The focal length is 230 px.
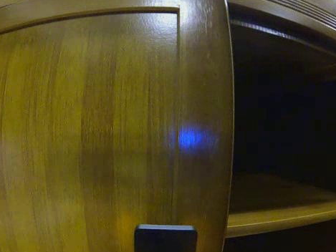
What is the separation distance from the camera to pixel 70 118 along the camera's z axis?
13.0 cm

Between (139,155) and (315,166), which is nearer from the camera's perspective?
(139,155)

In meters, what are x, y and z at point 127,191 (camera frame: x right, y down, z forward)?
(-0.025, 0.044, 0.131)

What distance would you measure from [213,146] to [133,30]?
9.5 centimetres

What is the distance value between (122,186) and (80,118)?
0.174 ft

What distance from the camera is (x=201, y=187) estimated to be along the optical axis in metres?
0.131

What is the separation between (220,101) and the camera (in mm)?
134

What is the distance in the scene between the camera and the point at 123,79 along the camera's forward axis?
133mm

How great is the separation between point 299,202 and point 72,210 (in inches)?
10.01

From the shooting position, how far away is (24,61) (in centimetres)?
12.9

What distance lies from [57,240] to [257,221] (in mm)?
170

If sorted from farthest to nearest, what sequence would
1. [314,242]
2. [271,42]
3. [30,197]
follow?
[314,242] → [271,42] → [30,197]

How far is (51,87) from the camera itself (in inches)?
5.11

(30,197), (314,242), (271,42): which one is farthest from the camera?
(314,242)

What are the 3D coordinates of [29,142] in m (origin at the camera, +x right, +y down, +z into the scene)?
(-0.088, 0.008, 0.128)

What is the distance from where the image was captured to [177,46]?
0.442 feet

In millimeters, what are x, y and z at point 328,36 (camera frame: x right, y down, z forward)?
(173, -126, 189)

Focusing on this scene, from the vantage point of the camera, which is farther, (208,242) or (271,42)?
(271,42)

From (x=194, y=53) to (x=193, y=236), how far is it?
4.62 inches

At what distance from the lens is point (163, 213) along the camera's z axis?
12.9 centimetres

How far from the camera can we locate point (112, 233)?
12.8cm

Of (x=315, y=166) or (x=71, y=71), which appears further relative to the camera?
(x=315, y=166)

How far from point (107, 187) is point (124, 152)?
2.7 centimetres
